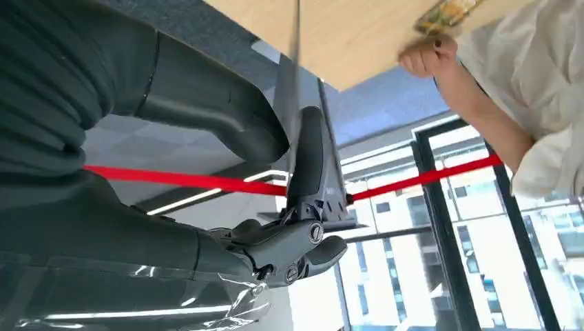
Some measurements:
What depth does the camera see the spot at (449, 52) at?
51.4 centimetres
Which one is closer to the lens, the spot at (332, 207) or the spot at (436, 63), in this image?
the spot at (436, 63)
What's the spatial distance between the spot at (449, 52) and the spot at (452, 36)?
3.5 centimetres
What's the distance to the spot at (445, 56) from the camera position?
52.1 centimetres
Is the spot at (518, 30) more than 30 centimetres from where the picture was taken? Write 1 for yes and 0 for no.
1
